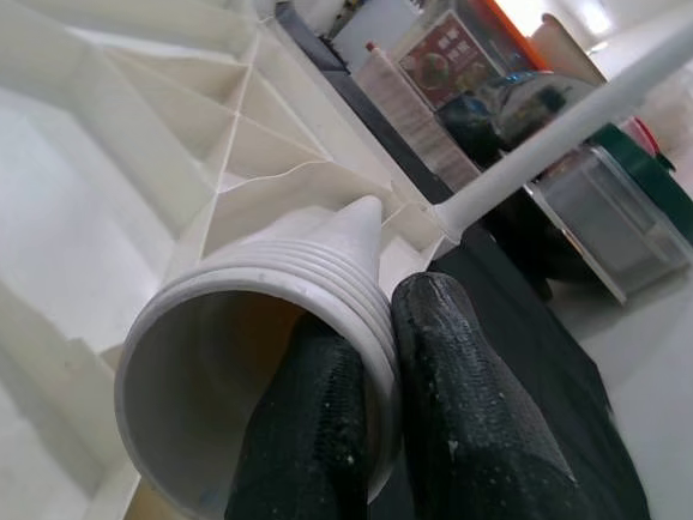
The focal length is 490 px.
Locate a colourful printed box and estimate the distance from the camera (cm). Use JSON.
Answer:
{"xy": [434, 61], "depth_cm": 94.2}

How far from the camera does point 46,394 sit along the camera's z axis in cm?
13.7

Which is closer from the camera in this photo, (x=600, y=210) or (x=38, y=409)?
(x=38, y=409)

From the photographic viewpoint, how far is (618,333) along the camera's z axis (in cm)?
85.9

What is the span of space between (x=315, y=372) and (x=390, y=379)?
0.044 ft

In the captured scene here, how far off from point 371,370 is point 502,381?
1.8 cm

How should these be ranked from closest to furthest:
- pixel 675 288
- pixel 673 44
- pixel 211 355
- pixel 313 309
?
pixel 313 309, pixel 211 355, pixel 673 44, pixel 675 288

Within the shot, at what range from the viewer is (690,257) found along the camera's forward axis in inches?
34.32

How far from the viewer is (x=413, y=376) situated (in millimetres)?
68

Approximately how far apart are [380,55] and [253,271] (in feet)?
2.974

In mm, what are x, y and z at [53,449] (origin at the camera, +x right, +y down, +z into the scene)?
(-80, 52, 130)

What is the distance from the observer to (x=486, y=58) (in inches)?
36.36

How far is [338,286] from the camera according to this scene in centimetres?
7.6

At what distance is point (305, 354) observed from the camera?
0.217ft

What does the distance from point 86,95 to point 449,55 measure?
0.826m

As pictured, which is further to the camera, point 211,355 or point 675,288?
point 675,288

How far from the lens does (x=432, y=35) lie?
924 millimetres

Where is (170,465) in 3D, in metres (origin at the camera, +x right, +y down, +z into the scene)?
(-0.029, 0.034, 0.078)
